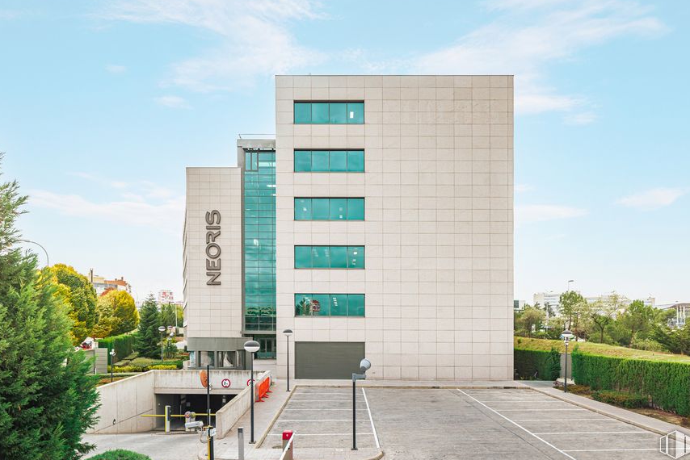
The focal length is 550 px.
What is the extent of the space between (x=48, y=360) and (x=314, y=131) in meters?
31.8

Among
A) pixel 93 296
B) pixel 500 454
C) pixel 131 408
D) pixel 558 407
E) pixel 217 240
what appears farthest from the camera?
pixel 93 296

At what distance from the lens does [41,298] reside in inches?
523

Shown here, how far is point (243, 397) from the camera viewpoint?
1059 inches

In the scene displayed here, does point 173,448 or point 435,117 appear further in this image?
point 435,117

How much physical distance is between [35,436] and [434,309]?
1284 inches

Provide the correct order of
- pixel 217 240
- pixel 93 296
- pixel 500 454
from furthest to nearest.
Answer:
pixel 93 296 → pixel 217 240 → pixel 500 454

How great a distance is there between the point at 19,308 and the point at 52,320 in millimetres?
1018

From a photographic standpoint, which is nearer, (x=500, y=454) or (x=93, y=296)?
(x=500, y=454)

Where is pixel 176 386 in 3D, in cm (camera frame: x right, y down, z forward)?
(-1279, 1187, 4153)

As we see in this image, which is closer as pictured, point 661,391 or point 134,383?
point 661,391

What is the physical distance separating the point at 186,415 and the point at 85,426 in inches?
479

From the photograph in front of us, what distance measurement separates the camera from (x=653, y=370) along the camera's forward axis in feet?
95.1

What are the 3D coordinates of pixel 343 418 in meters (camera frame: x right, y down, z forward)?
(-0.06, 9.21, 26.74)

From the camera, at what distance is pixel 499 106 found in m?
42.4

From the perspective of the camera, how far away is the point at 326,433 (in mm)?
23314

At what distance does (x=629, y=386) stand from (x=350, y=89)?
2760 cm

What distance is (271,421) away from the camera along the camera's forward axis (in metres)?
25.1

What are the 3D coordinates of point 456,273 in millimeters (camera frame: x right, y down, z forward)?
(8574, 3307, 41983)

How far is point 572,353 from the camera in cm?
3775

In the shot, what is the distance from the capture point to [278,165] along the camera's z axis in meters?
42.1

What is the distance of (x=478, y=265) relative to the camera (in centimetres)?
4205

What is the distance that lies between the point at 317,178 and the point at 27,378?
3120cm
